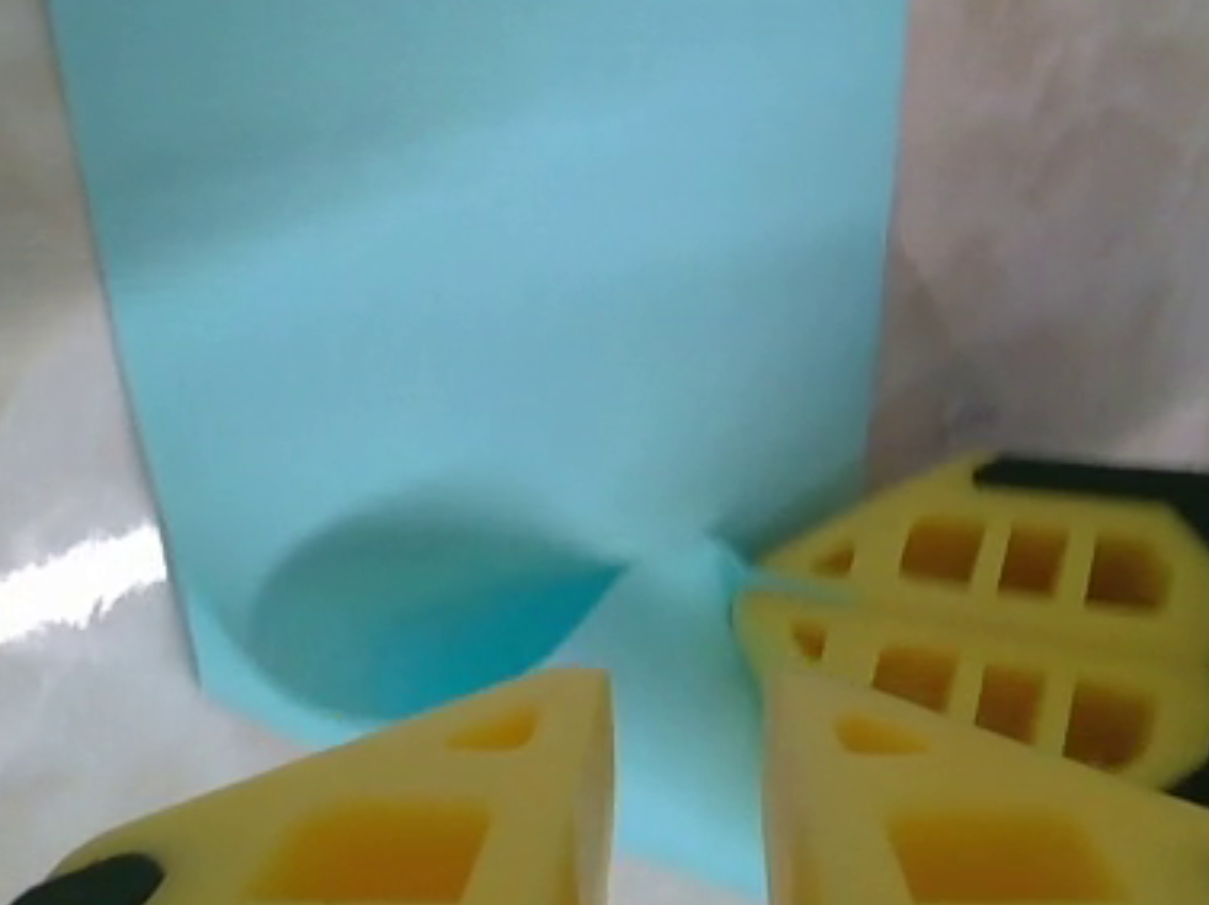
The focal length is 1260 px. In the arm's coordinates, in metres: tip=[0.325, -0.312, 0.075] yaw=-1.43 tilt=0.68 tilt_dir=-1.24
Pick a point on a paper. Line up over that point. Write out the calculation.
Paper: pixel (478, 33)
Where the gripper would land: (356, 442)
Error right in the image: about 0.016 m
Error up in the image: about 0.043 m
Image right, in the arm's axes = (cos(yaw), sin(yaw)) = (cos(-1.43), sin(-1.43)) = (0.140, -0.990)
Image up, in the arm's axes = (-sin(yaw), cos(yaw)) = (0.990, 0.140)
Move = error right * image right + error up * image up = 0.016 * (0.140, -0.990) + 0.043 * (0.990, 0.140) = (0.045, -0.010) m
New position = tip + move = (0.325, -0.312) + (0.045, -0.010) = (0.370, -0.322) m
Distance to move = sqrt(0.045^2 + (-0.010)^2) = 0.046 m
Lined up before moving (within 0.02 m)? 0.046 >= 0.02, so no
